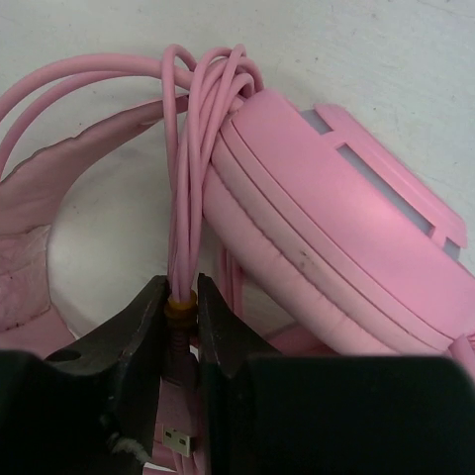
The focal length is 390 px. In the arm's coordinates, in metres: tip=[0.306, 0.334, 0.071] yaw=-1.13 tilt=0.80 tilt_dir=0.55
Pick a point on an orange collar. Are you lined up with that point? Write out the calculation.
Orange collar: at (181, 308)
Where the gripper would land if lowered vertically: (182, 286)
Offset right in the picture ≈ 0.004 m
Offset up in the picture ≈ -0.002 m
Picture right, in the arm's axes = (cos(yaw), sin(yaw)) = (cos(-1.13), sin(-1.13)) = (0.427, -0.904)
Picture up, in the arm's axes = (-sin(yaw), cos(yaw)) = (0.904, 0.427)
Move = offset right × picture right + offset up × picture up = 0.004 × (0.427, -0.904) + (-0.002) × (0.904, 0.427) = (0.000, -0.004) m
New position = tip + move = (0.306, 0.334) + (0.000, -0.004) = (0.306, 0.330) m
Length of the move = √(0.000² + (-0.004)²) = 0.004 m
Lined up (within 0.02 m)? 0.004 < 0.02, so yes
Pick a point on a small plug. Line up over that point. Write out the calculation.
Small plug: at (176, 438)
Where the gripper would land if lowered vertically: (182, 286)
Offset right in the picture ≈ 0.001 m
Offset up in the picture ≈ -0.046 m
Picture right, in the arm's axes = (cos(yaw), sin(yaw)) = (cos(-1.13), sin(-1.13)) = (0.427, -0.904)
Picture up, in the arm's axes = (-sin(yaw), cos(yaw)) = (0.904, 0.427)
Move = offset right × picture right + offset up × picture up = 0.001 × (0.427, -0.904) + (-0.046) × (0.904, 0.427) = (-0.041, -0.021) m
New position = tip + move = (0.306, 0.334) + (-0.041, -0.021) = (0.265, 0.313) m
Length of the move = √((-0.041)² + (-0.021)²) = 0.046 m
Lined up already (within 0.02 m)? 0.046 ≥ 0.02, so no
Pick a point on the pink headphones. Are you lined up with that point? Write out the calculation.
Pink headphones: at (328, 228)
Where the gripper would land if lowered vertically: (182, 286)
Offset right in the picture ≈ 0.044 m
Offset up in the picture ≈ 0.026 m
Picture right, in the arm's axes = (cos(yaw), sin(yaw)) = (cos(-1.13), sin(-1.13)) = (0.427, -0.904)
Picture up, in the arm's axes = (-sin(yaw), cos(yaw)) = (0.904, 0.427)
Move = offset right × picture right + offset up × picture up = 0.044 × (0.427, -0.904) + 0.026 × (0.904, 0.427) = (0.042, -0.029) m
New position = tip + move = (0.306, 0.334) + (0.042, -0.029) = (0.348, 0.305) m
Length of the move = √(0.042² + (-0.029)²) = 0.051 m
Lined up (within 0.02 m)? 0.051 ≥ 0.02, so no
